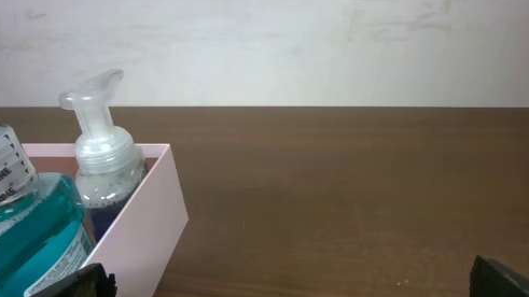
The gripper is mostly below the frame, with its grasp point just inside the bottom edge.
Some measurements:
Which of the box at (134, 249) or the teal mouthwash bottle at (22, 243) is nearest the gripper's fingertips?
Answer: teal mouthwash bottle
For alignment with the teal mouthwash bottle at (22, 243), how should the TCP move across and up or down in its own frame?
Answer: left: 13.2 cm and down: 4.5 cm
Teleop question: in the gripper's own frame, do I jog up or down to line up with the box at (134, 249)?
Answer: down
